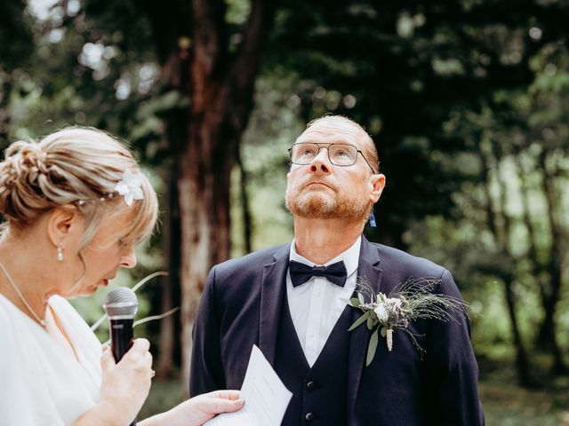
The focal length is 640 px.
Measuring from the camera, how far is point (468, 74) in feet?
26.9

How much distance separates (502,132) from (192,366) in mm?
9755

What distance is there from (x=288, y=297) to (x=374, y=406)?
524mm

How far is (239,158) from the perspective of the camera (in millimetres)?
14297

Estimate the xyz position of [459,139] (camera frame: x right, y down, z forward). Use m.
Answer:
(2.39, -1.00, 8.77)

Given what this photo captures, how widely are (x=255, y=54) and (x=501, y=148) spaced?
767 centimetres

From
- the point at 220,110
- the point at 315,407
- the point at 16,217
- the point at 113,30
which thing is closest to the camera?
the point at 16,217

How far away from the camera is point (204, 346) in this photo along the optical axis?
2.64 m

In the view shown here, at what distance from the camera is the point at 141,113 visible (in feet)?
20.1

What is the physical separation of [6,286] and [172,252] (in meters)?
13.0

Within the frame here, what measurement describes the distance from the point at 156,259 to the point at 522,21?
12036 mm

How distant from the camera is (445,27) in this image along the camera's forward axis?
356 inches

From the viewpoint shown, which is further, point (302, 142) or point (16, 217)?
point (302, 142)

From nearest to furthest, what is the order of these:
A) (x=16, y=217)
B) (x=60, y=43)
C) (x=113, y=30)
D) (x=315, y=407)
(x=16, y=217), (x=315, y=407), (x=113, y=30), (x=60, y=43)

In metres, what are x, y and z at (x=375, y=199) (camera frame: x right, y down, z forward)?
(0.38, -0.06, 2.67)

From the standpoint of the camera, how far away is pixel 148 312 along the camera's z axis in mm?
16359

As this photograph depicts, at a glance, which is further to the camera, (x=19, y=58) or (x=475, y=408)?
(x=19, y=58)

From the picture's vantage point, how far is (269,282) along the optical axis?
8.32ft

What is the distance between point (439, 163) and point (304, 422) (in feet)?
25.3

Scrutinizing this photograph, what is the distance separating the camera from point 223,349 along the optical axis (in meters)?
2.55

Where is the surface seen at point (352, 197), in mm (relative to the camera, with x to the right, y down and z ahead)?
(265, -61, 2496)

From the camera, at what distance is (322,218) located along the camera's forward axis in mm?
2463

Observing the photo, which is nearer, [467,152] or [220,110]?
[220,110]
